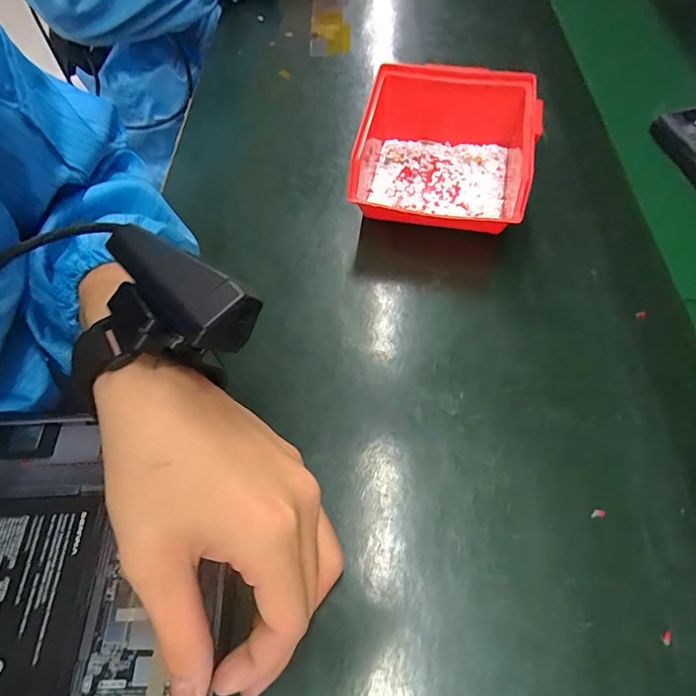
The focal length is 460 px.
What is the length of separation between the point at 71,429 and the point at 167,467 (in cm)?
12.0

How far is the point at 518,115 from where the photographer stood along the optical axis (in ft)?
1.251

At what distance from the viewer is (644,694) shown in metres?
0.208

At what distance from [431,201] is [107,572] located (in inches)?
12.92

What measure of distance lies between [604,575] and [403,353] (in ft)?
0.540

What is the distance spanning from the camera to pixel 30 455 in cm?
25.3

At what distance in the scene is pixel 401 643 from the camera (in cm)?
22.2

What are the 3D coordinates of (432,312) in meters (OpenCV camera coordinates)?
(0.060, -0.025, 0.327)

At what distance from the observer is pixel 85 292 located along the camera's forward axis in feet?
0.822

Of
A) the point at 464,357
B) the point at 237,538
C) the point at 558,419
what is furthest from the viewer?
the point at 464,357

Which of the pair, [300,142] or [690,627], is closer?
[690,627]

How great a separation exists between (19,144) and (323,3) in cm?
51.6

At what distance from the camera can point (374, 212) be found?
1.063 feet

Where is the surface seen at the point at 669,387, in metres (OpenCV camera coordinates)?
(0.202, 0.025, 0.287)

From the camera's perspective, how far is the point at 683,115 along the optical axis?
419 millimetres

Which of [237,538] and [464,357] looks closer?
[237,538]

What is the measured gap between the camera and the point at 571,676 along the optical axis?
0.699 ft

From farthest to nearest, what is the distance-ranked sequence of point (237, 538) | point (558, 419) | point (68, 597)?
point (558, 419) > point (68, 597) > point (237, 538)

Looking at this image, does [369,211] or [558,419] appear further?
[369,211]

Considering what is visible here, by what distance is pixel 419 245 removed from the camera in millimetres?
359

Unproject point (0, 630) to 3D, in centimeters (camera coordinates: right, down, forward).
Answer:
(-15.9, 13.0, 20.9)

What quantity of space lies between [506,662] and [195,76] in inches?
28.80

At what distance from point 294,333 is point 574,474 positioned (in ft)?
0.635
